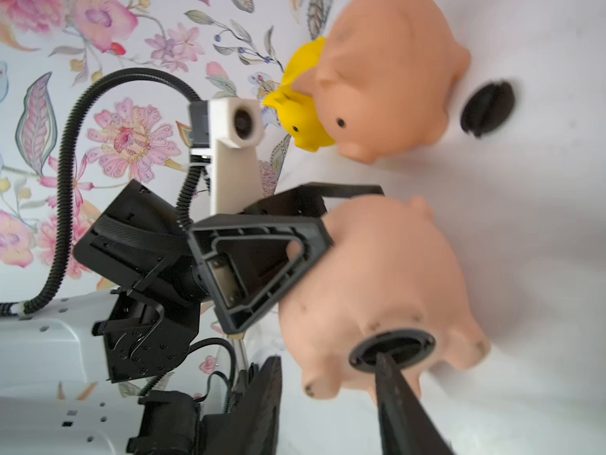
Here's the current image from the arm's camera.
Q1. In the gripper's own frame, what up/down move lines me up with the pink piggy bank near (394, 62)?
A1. 9.6 centimeters up

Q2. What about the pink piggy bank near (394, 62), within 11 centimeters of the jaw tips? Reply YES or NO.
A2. NO

